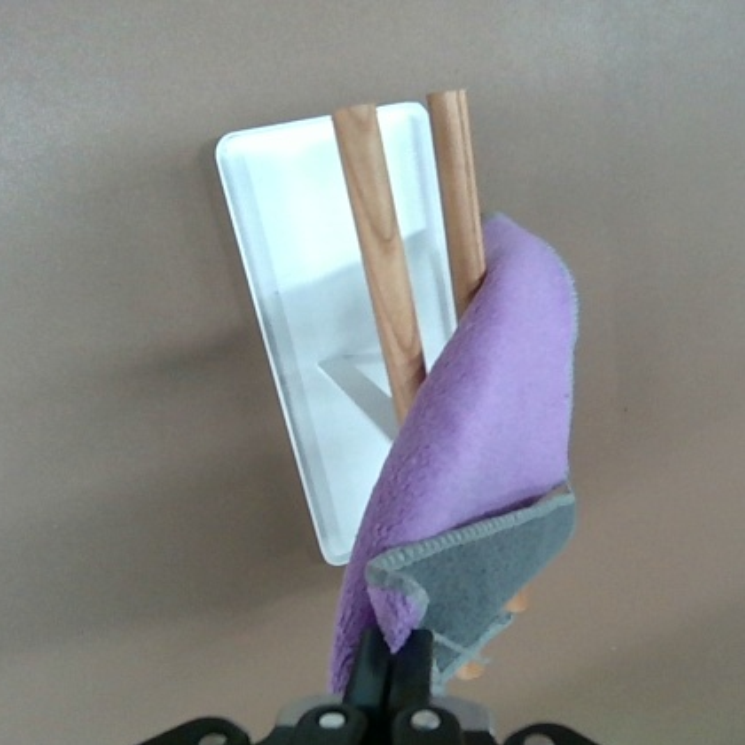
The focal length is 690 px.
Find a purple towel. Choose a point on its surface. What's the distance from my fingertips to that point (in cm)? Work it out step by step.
Where the fingertips would meet: pixel (395, 693), depth ≈ 16.4 cm
Purple towel: pixel (478, 451), depth ≈ 18.8 cm
Forward = object depth - fingertip depth = 18.8 - 16.4 = 2.4 cm
Right of the fingertips ≈ 2.1 cm
Down from the fingertips ≈ -5.7 cm
Total distance = √(forward² + right² + down²) = √(2.4² + 2.1² + (-5.7)²) = 6.5 cm
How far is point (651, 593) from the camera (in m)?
0.528
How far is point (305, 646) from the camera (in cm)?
42.8
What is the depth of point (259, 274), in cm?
33.7
